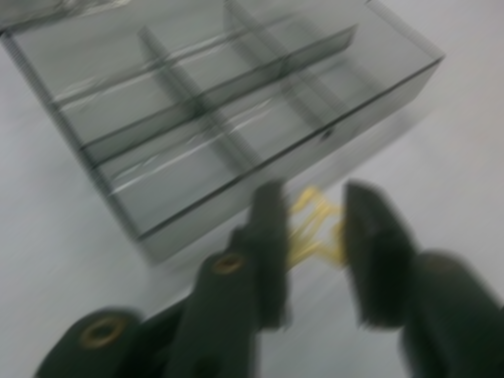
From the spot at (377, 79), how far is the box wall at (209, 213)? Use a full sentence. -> From the spot at (377, 79) to the box wall at (209, 213) it is 6.2 inches.
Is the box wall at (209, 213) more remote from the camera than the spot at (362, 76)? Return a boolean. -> false
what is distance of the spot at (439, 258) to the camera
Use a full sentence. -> The spot at (439, 258) has a depth from the camera of 2.7 inches.
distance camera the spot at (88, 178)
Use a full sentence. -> The camera's distance to the spot at (88, 178) comes out to 7.0 inches.
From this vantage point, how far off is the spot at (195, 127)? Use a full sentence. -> From the lens, the spot at (195, 127) is about 7.5 inches away.
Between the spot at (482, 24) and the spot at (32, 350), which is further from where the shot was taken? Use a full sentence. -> Of the spot at (32, 350) and the spot at (482, 24), the camera is farther from the spot at (482, 24).
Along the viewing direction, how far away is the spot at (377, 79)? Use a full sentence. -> The depth of the spot at (377, 79) is 8.8 inches.
